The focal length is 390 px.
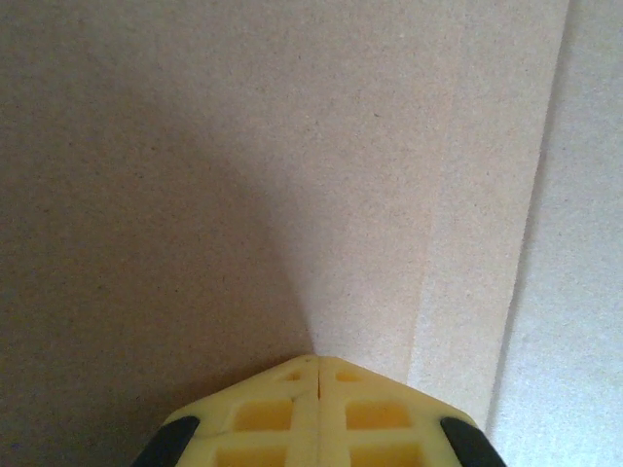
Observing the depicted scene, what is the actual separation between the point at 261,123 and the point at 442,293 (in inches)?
3.13

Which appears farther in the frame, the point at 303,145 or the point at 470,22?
the point at 470,22

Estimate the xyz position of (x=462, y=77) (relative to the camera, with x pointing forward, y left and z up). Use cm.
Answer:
(11.1, -4.5, 4.6)

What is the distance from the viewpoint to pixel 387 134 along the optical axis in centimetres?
9.9

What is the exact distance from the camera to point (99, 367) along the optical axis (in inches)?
2.76

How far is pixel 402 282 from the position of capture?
0.111 metres

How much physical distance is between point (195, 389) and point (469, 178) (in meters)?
0.098

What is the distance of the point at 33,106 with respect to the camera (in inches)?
2.27

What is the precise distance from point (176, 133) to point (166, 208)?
0.014 meters

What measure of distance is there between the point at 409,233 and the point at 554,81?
8.6cm

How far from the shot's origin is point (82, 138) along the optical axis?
2.43 inches

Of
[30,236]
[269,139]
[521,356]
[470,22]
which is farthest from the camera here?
[521,356]

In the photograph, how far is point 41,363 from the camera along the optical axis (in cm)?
6.5

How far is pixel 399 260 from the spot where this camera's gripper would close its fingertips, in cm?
3.9

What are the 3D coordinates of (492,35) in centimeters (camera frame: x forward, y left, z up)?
(11.5, -5.5, 6.1)

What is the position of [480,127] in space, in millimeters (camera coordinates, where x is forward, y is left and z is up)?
(119, -53, 34)

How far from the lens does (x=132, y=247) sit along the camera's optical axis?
0.069 metres

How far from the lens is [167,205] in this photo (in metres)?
0.071

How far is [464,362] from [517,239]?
0.161ft

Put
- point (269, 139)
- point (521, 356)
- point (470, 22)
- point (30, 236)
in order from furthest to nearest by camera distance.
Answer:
point (521, 356)
point (470, 22)
point (269, 139)
point (30, 236)

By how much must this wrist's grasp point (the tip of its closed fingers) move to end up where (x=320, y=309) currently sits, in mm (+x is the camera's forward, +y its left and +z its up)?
(3, -1, 16)

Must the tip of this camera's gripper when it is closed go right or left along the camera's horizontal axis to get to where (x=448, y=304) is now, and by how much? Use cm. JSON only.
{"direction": "right", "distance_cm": 4.4}

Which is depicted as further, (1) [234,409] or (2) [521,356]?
(2) [521,356]

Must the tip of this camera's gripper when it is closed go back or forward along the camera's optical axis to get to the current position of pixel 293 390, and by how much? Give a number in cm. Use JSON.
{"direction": "back", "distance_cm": 2.0}

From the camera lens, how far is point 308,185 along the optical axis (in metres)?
0.088

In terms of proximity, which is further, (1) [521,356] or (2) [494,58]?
(1) [521,356]

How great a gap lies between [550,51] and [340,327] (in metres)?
0.121
